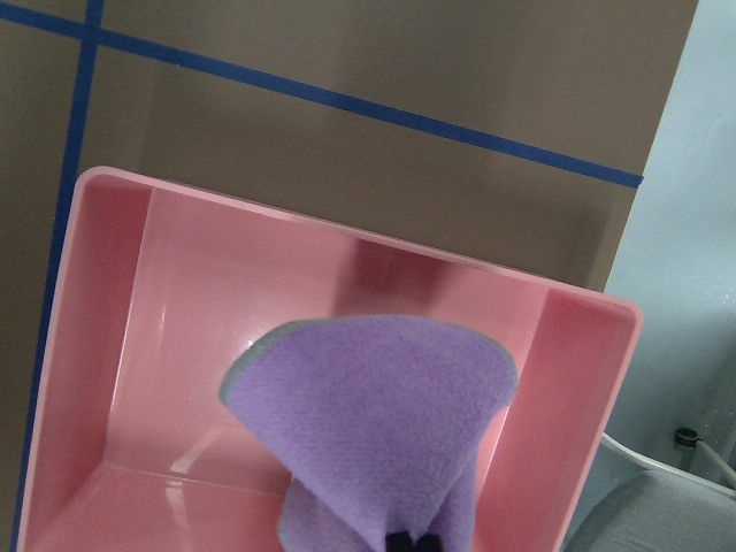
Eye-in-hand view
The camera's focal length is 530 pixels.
d(the surface at x=326, y=215, the surface at x=158, y=97): 14 cm
the surface at x=227, y=514 depth from viewpoint: 39 cm
the surface at x=409, y=270 observed depth: 39 cm
nearer to lens (the surface at x=681, y=238 / the surface at x=326, y=215): the surface at x=326, y=215
3D dist the surface at x=363, y=139 to the surface at x=409, y=270: 10 cm
estimated depth of the surface at x=363, y=139: 38 cm
measured distance the surface at x=332, y=529 to the surface at x=681, y=238: 115 cm
